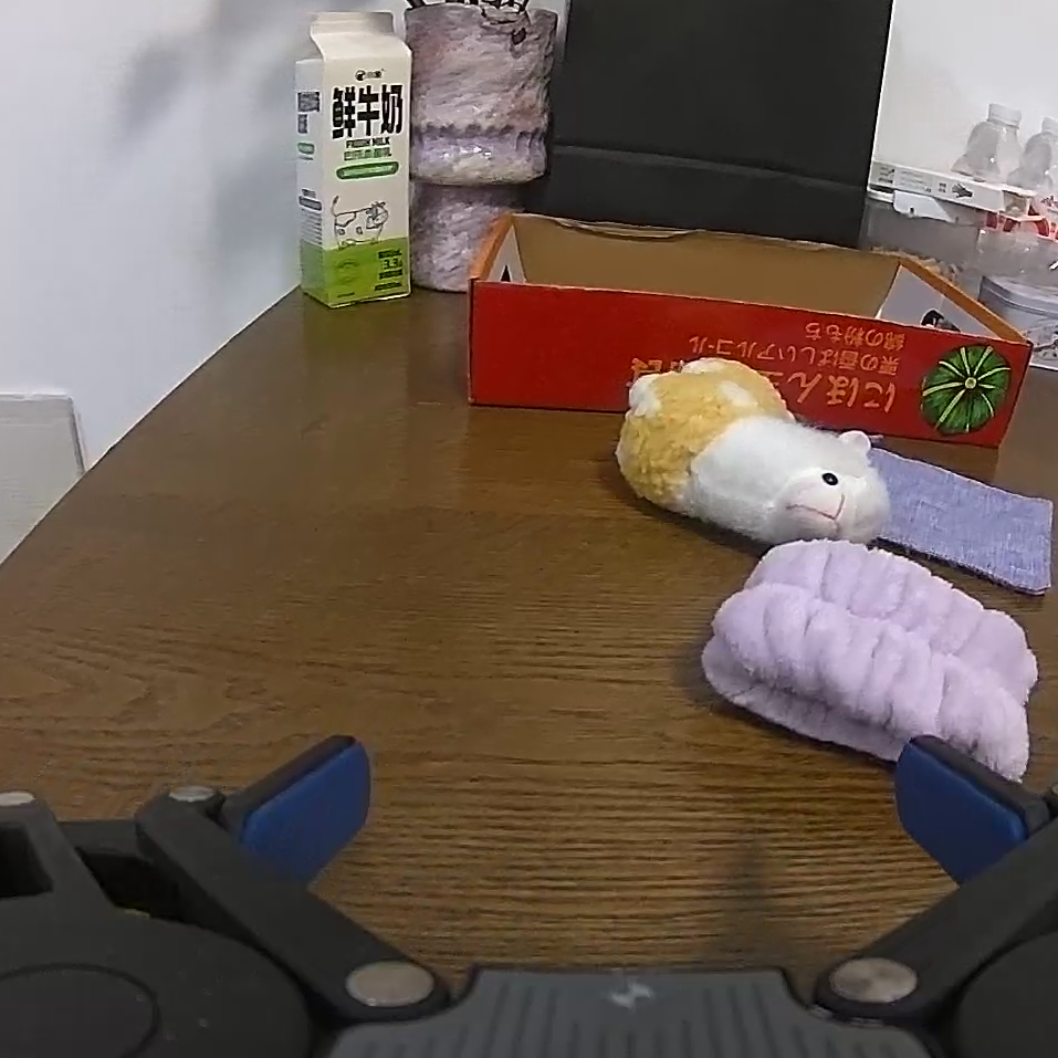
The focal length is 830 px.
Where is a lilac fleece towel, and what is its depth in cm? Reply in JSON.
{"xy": [844, 643], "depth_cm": 22.2}
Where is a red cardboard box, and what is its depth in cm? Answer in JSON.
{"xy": [579, 310], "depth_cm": 41.2}
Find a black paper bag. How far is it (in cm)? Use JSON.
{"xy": [721, 75], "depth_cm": 55.8}
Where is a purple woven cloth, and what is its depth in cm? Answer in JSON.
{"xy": [954, 519], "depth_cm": 38.0}
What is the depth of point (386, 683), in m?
0.252
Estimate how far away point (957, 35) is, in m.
0.622
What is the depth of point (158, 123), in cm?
63.8
